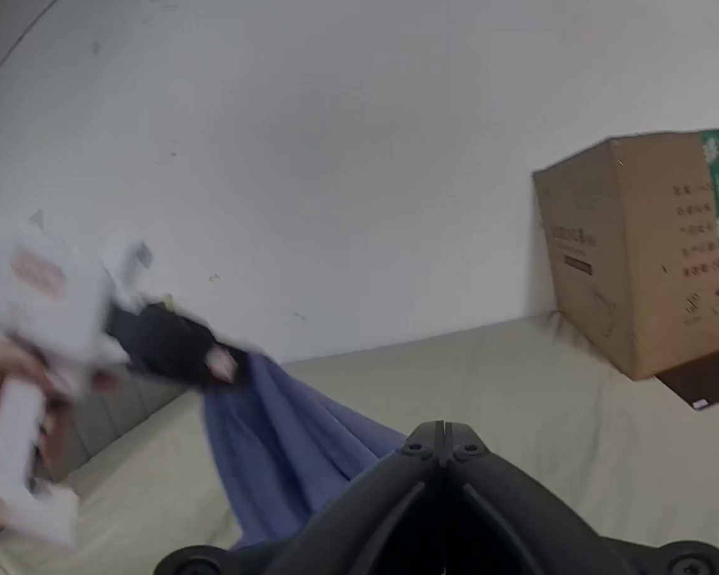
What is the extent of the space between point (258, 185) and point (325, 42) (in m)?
0.596

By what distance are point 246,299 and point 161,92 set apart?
1.018 m

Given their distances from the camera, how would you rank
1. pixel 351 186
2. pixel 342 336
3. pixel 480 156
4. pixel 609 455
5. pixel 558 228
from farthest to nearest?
1. pixel 342 336
2. pixel 351 186
3. pixel 480 156
4. pixel 558 228
5. pixel 609 455

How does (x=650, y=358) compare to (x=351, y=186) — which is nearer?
(x=650, y=358)

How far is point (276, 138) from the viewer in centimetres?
125.5

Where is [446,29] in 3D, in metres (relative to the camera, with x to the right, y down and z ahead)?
(0.267, -0.935, 1.047)

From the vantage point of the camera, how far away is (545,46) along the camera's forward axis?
973mm

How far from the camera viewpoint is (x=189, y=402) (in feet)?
3.943

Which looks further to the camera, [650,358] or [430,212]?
[430,212]

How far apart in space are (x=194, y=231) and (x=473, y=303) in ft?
3.725

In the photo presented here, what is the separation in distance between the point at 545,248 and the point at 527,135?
404 millimetres

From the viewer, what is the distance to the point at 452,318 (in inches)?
48.53

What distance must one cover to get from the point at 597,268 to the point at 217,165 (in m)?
1.354

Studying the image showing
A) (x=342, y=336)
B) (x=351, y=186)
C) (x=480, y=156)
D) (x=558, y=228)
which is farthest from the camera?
(x=342, y=336)

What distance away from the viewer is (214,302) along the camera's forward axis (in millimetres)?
1430

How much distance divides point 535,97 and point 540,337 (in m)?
0.831

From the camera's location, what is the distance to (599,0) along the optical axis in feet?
2.850

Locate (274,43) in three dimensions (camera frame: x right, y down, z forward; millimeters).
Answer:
(-383, -942, 1192)

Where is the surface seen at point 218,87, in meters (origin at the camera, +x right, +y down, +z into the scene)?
(-0.617, -0.791, 1.271)

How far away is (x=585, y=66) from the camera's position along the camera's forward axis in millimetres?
951

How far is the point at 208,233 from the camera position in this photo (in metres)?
1.381

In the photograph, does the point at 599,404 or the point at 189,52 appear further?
the point at 189,52

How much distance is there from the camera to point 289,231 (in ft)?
4.282
